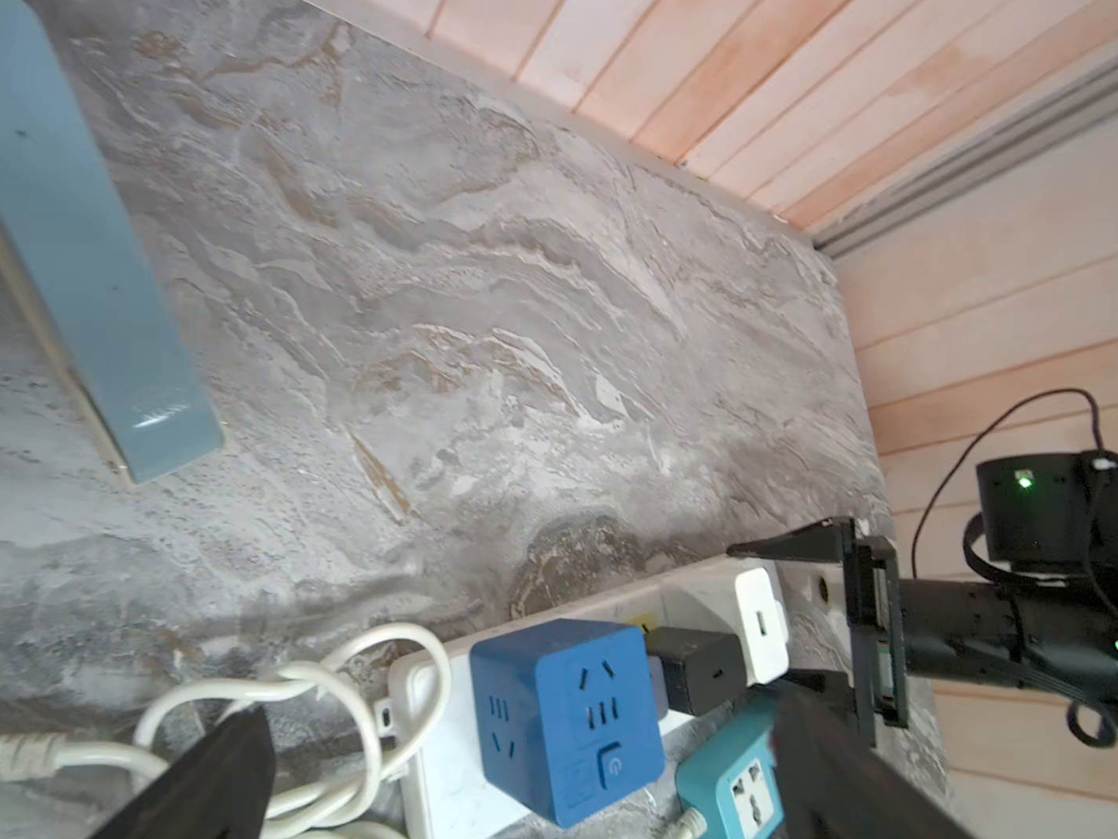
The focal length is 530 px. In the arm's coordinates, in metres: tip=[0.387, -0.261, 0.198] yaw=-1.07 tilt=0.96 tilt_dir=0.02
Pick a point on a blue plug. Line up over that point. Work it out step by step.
Blue plug: at (726, 780)
Going straight down, the gripper lands at: (309, 668)
Error right in the image ≈ 0.256 m
Error up in the image ≈ -0.071 m
Image right, in the arm's axes = (cos(yaw), sin(yaw)) = (cos(-1.07), sin(-1.07)) = (0.480, -0.877)
Image up, in the arm's axes = (-sin(yaw), cos(yaw)) = (0.877, 0.480)
Move = error right × image right + error up × image up = 0.256 × (0.480, -0.877) + (-0.071) × (0.877, 0.480) = (0.061, -0.259) m
Goal = tip + move = (0.387, -0.261) + (0.061, -0.259) = (0.448, -0.520) m
Length of the move = √(0.061² + (-0.259)²) = 0.266 m
Lined up to begin with (within 0.02 m)? 0.266 ≥ 0.02, so no
